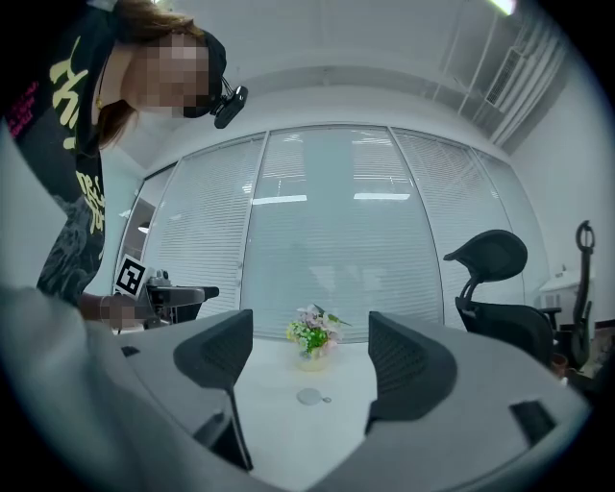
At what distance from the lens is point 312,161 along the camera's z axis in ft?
3.046

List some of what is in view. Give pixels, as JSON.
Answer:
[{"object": "tape measure", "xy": [309, 397]}]

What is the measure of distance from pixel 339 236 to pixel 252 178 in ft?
2.429

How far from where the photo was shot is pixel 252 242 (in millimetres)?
777

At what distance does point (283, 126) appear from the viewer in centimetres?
110.9

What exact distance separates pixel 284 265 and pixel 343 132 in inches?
46.13

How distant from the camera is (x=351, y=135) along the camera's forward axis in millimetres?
991

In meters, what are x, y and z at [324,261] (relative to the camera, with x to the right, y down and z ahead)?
(0.089, 0.092, 0.710)

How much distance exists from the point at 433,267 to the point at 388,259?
275mm

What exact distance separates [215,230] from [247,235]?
0.258 meters

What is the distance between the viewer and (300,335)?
37.3 centimetres

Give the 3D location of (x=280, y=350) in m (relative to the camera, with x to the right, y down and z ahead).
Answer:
(-0.105, 0.425, 0.491)

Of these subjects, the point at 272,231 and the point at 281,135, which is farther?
the point at 281,135

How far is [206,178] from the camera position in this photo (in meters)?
1.048

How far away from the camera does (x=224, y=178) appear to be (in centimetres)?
100.2

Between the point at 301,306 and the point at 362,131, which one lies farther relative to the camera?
the point at 362,131

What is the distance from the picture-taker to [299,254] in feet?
2.415

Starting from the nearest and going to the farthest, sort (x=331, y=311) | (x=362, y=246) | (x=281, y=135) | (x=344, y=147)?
(x=331, y=311) → (x=362, y=246) → (x=344, y=147) → (x=281, y=135)
